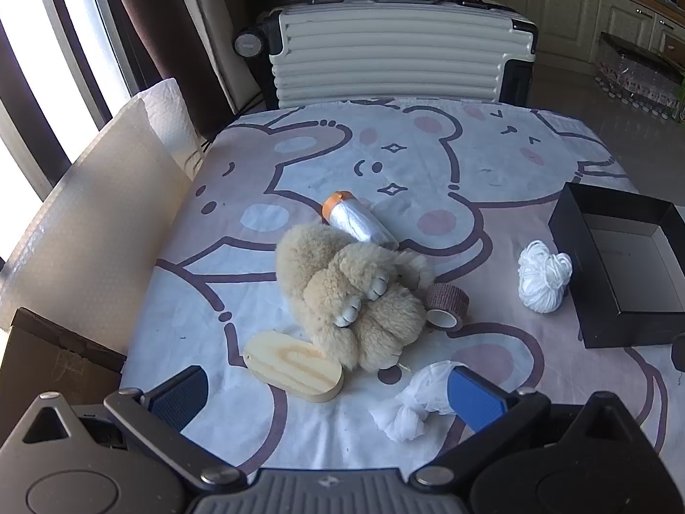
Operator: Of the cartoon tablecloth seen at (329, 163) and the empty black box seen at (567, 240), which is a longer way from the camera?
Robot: cartoon tablecloth
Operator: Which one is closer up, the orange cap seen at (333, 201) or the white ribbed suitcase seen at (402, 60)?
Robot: orange cap
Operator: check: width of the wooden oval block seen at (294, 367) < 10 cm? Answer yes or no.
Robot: Yes
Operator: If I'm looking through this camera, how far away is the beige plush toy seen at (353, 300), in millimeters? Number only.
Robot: 292
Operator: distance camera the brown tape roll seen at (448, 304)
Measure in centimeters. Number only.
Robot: 30.0
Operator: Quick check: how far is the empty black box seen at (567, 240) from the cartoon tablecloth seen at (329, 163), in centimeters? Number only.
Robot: 33.2
